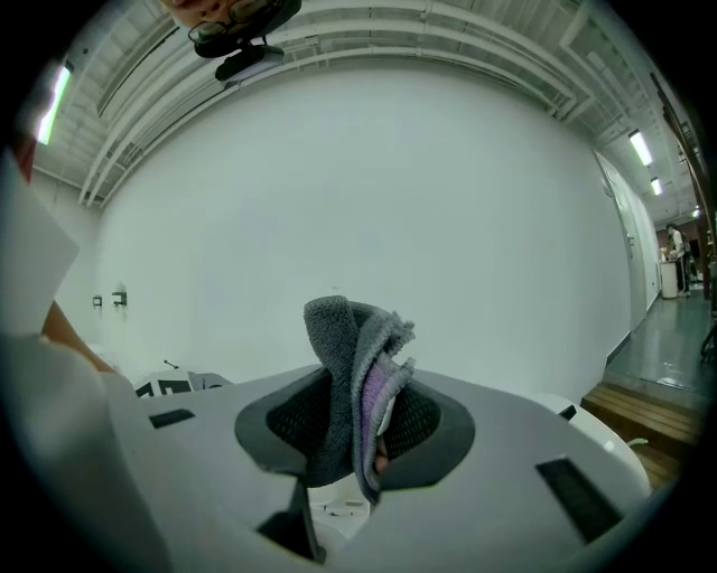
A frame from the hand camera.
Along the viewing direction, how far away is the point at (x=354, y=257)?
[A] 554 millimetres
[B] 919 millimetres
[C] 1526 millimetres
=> A
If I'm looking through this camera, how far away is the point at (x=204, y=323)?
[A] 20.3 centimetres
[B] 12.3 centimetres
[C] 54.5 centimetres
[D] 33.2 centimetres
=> C
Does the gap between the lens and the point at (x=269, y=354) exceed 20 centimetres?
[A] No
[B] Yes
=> B
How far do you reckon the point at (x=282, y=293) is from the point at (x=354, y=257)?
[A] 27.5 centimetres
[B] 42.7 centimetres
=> A
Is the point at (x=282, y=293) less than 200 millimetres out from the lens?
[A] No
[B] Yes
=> A
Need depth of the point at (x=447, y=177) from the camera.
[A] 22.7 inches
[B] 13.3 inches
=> A
